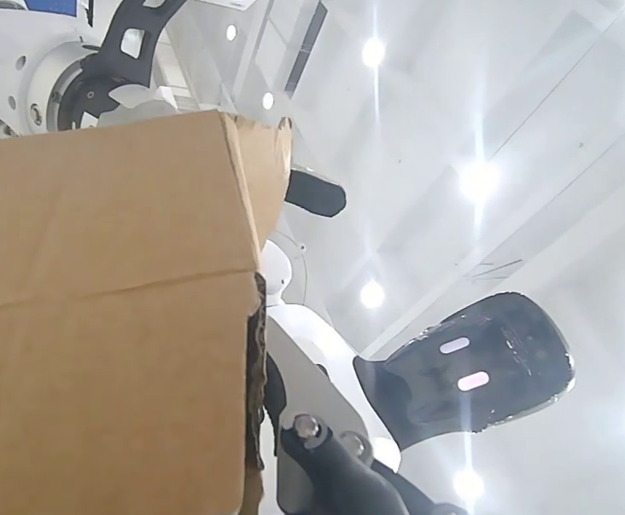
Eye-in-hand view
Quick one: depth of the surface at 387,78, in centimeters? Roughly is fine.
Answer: Approx. 508 centimeters.
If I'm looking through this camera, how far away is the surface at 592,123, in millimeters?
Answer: Approx. 3949 millimeters.
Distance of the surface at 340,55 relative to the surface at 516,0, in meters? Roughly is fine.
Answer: Approx. 1.96 meters.
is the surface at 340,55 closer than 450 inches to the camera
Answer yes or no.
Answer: Yes.
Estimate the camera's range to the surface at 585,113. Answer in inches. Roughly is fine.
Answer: Approx. 157 inches.
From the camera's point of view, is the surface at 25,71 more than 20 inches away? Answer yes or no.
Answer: No.
